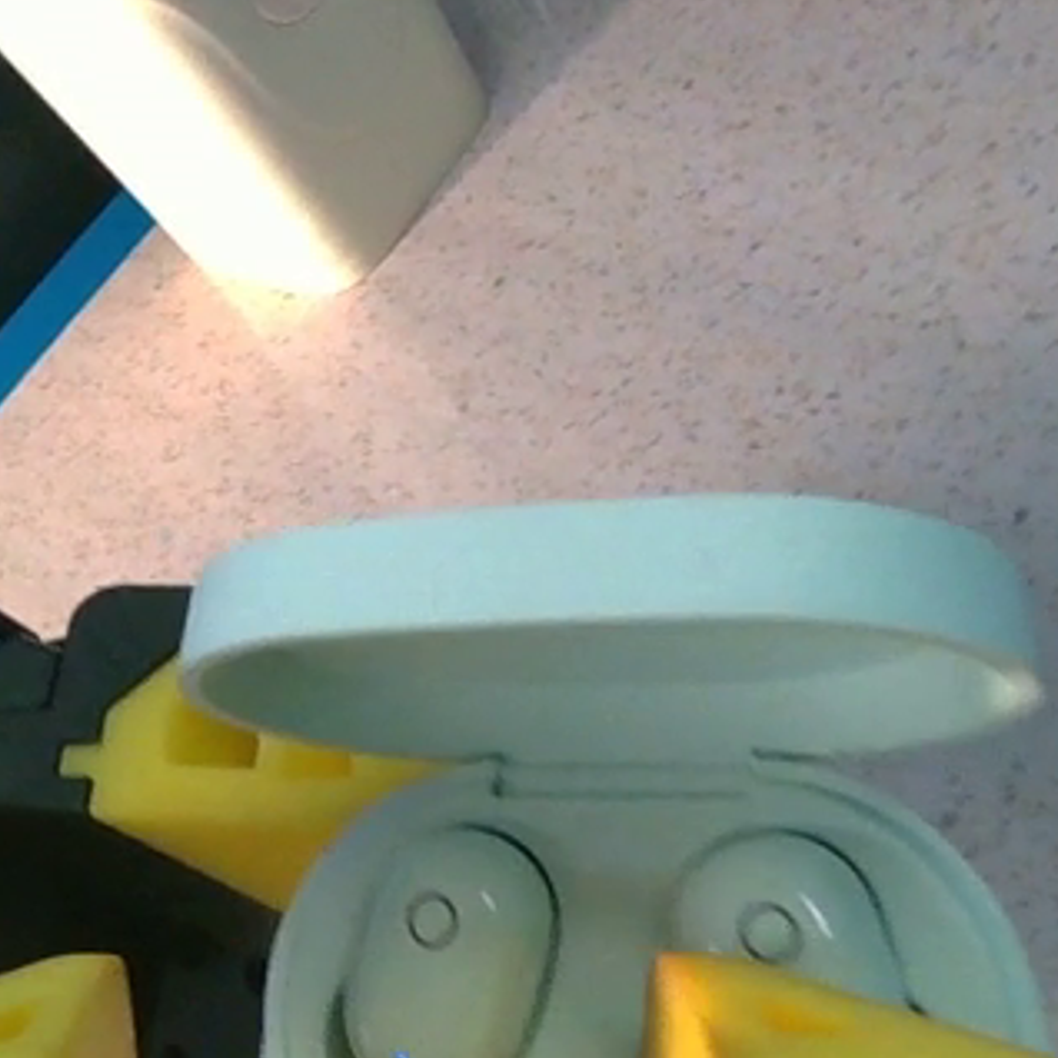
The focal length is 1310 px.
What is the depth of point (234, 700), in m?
0.10
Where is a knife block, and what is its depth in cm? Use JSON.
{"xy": [181, 11], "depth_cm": 43.1}
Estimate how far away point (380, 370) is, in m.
0.49
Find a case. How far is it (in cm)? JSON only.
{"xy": [630, 1056], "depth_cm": 9.7}
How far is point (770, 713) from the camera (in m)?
0.10
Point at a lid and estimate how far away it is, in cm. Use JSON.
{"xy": [610, 617], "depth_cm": 7.7}
